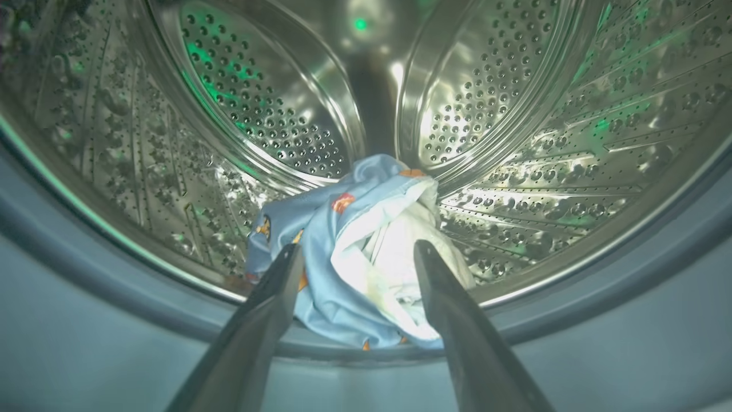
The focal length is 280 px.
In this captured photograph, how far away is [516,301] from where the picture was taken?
0.166 m

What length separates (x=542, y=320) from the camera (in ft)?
0.491

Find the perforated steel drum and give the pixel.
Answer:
(514, 114)
